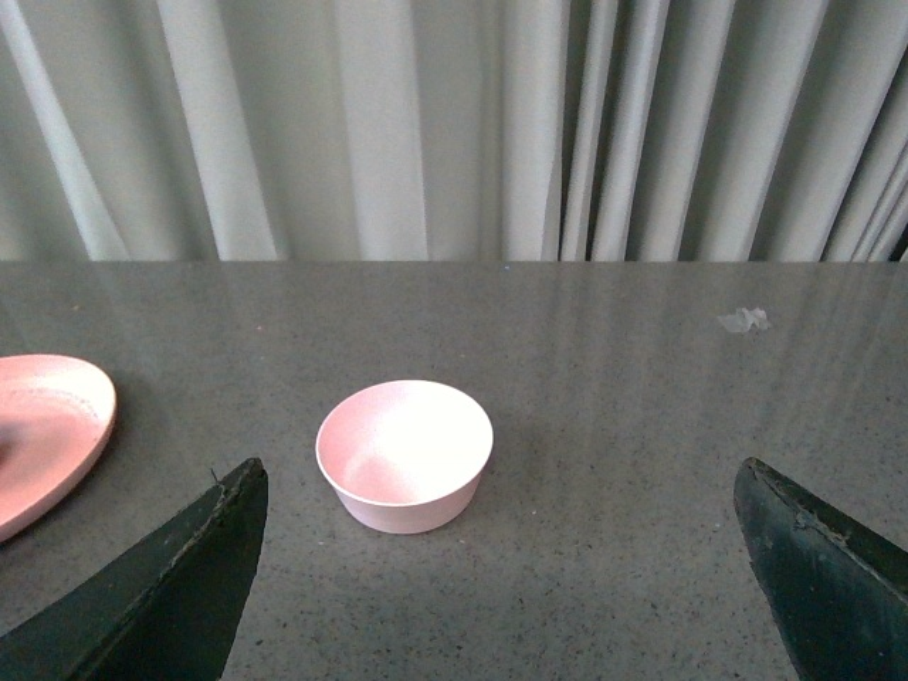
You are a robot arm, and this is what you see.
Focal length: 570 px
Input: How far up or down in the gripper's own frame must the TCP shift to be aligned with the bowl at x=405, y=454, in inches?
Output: Move the gripper 8.6in down.
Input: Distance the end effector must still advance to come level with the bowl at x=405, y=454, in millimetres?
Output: I'd say 257mm.
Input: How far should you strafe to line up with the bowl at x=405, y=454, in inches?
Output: From here, 1.8in left.
